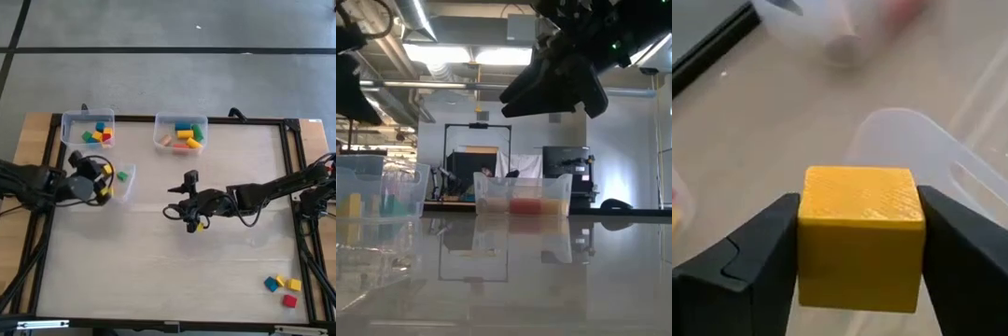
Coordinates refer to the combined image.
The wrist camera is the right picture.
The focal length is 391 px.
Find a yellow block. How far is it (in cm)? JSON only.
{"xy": [860, 235], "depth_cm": 8.6}
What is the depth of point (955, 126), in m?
0.286
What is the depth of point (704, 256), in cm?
6.5
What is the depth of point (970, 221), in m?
0.081
